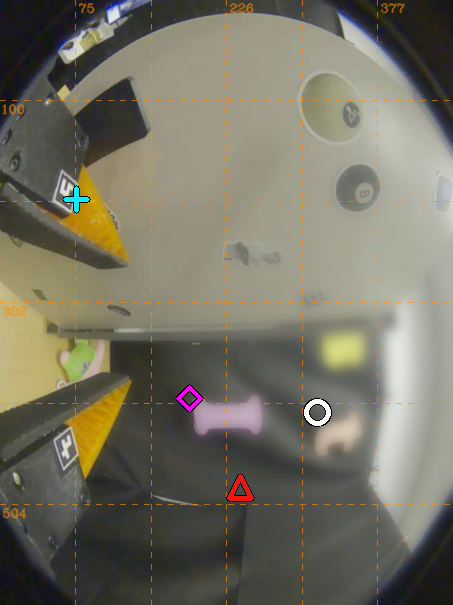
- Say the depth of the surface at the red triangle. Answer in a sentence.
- Its depth is about 67.4 centimeters.
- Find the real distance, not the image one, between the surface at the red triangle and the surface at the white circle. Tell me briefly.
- About 45.3 centimeters.
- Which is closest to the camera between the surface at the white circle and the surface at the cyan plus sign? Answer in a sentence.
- The surface at the cyan plus sign is nearer.
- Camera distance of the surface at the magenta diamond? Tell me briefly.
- Somewhere near 80.5 centimeters.
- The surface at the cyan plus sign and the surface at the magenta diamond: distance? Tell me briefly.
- roughly 83.9 centimeters
